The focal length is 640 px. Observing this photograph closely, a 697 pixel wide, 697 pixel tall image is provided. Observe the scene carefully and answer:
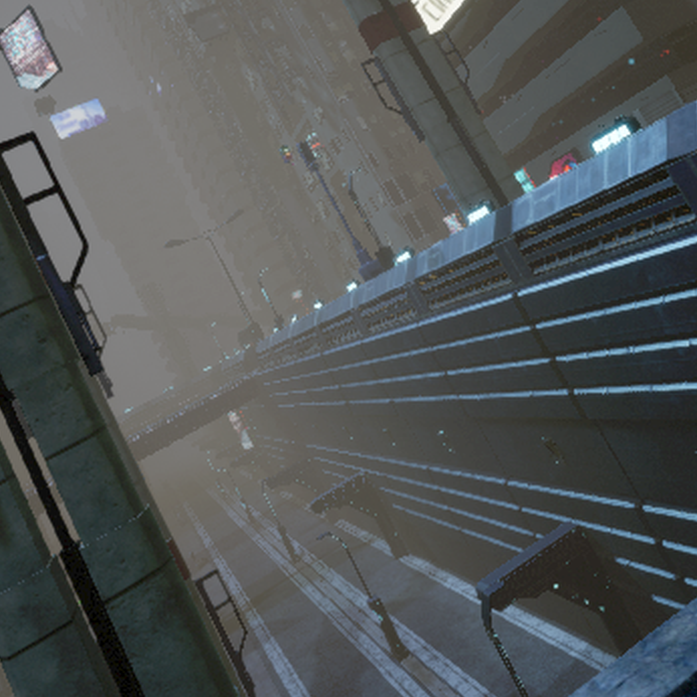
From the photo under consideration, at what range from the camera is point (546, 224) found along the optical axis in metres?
16.5

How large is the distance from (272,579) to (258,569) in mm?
3506

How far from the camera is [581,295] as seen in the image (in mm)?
15910

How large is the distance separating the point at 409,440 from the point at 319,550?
724 inches

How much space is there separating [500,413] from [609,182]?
942 centimetres

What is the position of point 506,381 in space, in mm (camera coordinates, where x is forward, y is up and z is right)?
(20597, -800, 4492)

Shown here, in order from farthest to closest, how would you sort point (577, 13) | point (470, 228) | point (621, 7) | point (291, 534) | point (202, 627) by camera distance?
point (291, 534) > point (577, 13) > point (621, 7) > point (470, 228) > point (202, 627)

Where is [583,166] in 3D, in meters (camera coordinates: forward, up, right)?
(15.15, 4.20, 5.14)

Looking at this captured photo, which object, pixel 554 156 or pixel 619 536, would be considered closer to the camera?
pixel 619 536

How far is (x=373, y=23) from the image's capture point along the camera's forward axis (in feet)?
71.1

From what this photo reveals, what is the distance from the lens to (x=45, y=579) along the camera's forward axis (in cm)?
738

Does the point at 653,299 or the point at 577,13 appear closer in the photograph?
the point at 653,299

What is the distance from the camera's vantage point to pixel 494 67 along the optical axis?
3046 cm

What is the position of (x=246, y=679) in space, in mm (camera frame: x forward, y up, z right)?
(18718, -8806, -2935)

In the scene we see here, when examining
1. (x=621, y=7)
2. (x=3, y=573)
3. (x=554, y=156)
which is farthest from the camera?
(x=554, y=156)

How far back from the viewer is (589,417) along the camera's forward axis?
1816cm

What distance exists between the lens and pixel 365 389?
3162 cm

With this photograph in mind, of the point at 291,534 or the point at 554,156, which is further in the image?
the point at 291,534

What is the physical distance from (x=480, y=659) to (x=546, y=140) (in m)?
22.6

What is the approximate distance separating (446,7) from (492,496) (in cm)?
2212

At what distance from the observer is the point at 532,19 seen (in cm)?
2727

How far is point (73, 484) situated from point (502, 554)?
22.5 meters

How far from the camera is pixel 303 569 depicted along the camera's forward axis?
1722 inches
